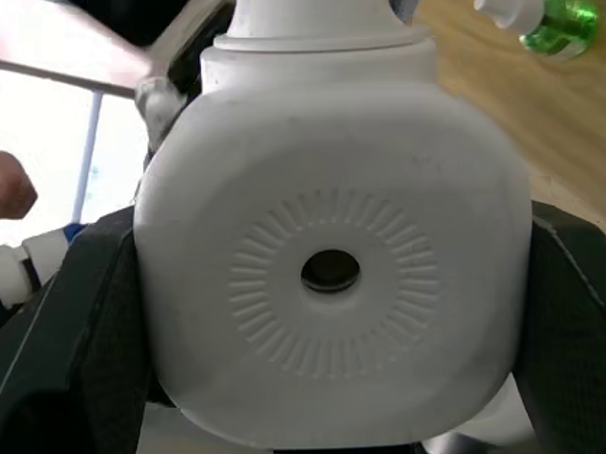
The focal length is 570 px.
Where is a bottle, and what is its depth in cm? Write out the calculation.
Pixel: (554, 22)
Edges: (496, 24), (598, 24)
Apparent size = 598 − 496 = 102 px
Actual size ≈ 6.8 cm
Distance from the camera = focal length × actual size ÷ apparent size = 570 × 6.8 ÷ 102 = 38.0 cm
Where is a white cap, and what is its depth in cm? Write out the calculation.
Pixel: (515, 12)
Edges: (480, 13), (543, 13)
Apparent size = 543 − 480 = 63 px
Actual size ≈ 4.0 cm
Distance from the camera = focal length × actual size ÷ apparent size = 570 × 4.0 ÷ 63 = 36.2 cm
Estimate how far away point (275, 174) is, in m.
0.074
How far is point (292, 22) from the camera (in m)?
0.077
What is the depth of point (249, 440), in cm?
8.8
